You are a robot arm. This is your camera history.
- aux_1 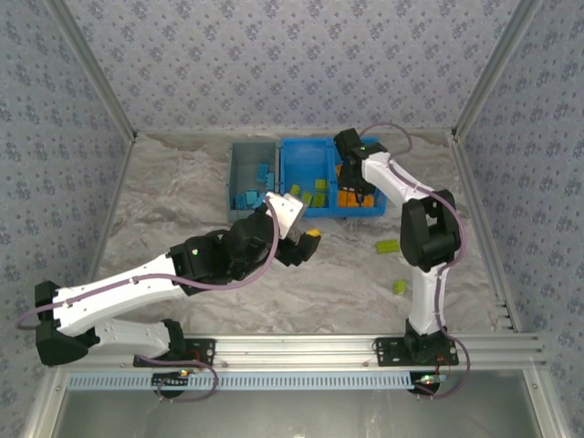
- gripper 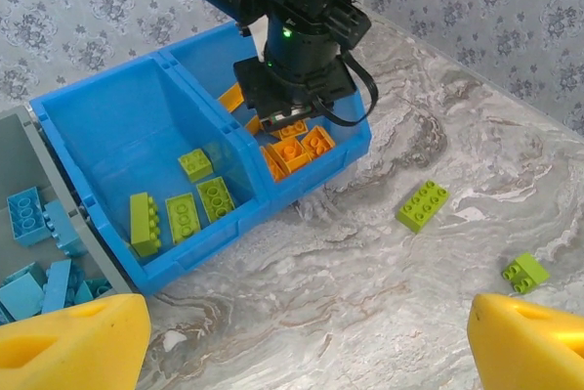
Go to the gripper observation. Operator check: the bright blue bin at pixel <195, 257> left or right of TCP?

Left.

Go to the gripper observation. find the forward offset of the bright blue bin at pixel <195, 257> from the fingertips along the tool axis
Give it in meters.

0.240 metres.

